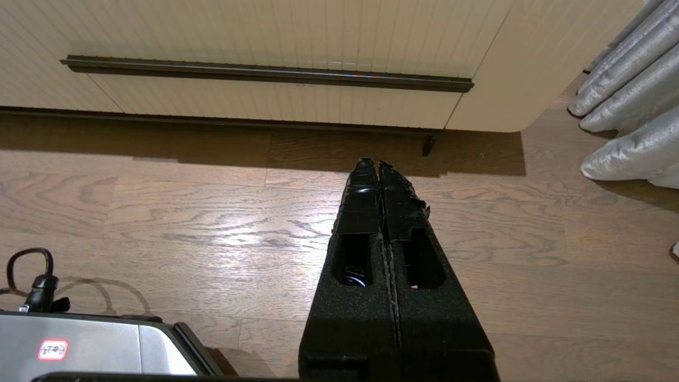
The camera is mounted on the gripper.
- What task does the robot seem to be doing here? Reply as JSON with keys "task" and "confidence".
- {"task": "possibly approaching the cabinet to pull its long handle", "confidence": "low"}
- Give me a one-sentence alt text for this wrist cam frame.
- A black gripper points across a wood floor toward a cream cabinet front with a long dark handle.
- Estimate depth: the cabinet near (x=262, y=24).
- It's about 17.7 inches away.
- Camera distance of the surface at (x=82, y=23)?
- The depth is 18.4 inches.
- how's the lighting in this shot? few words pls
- Warm indoor light, with glare on the floor
